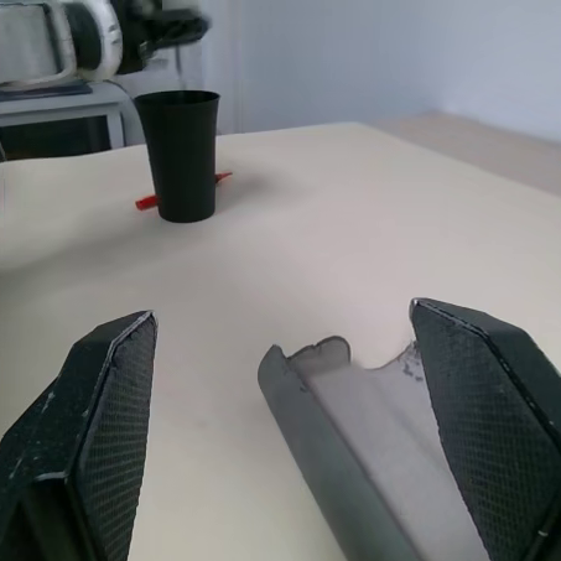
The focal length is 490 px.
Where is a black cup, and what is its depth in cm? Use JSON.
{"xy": [182, 172], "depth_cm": 44.1}
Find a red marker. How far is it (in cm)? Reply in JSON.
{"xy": [146, 203], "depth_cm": 51.9}
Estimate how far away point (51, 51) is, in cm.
32.7
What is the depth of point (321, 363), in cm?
27.8
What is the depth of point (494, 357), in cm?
7.2
